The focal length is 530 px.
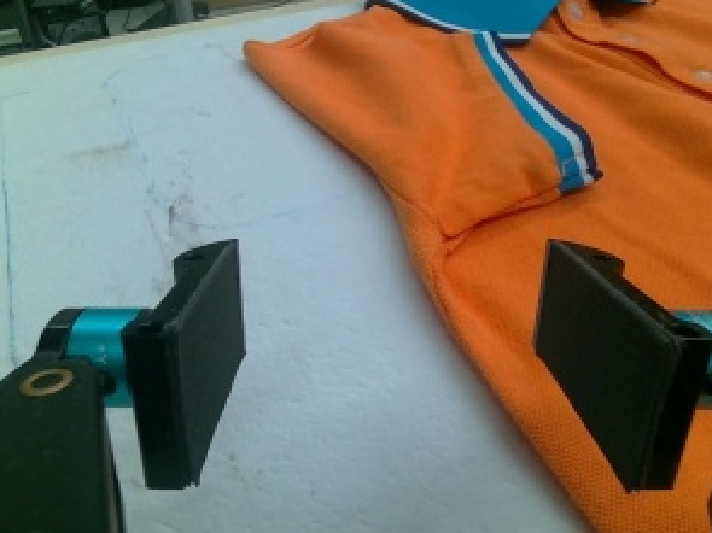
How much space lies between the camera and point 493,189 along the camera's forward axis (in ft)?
0.62

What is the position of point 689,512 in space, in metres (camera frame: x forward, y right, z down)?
(0.116, 0.074, 0.055)

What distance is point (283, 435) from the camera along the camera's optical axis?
13.2 centimetres

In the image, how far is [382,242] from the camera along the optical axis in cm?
18.6

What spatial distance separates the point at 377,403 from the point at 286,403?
2.4 cm

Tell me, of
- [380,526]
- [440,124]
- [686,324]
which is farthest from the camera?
[440,124]

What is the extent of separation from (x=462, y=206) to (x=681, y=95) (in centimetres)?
14.3

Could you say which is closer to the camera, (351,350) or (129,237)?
(351,350)

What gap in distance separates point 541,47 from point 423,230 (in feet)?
0.60

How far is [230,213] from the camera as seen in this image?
19.8 centimetres

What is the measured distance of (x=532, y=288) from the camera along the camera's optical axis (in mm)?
166

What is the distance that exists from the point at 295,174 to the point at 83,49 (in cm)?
19.6

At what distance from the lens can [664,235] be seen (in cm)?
18.5

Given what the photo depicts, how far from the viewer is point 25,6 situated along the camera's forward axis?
1344 mm

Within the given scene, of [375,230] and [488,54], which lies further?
[488,54]

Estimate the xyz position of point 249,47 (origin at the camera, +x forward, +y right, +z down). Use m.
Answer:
(0.294, -0.060, -0.124)

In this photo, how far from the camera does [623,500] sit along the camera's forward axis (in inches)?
4.61

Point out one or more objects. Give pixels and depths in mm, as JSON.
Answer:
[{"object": "orange fabric", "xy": [677, 165], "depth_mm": 217}]
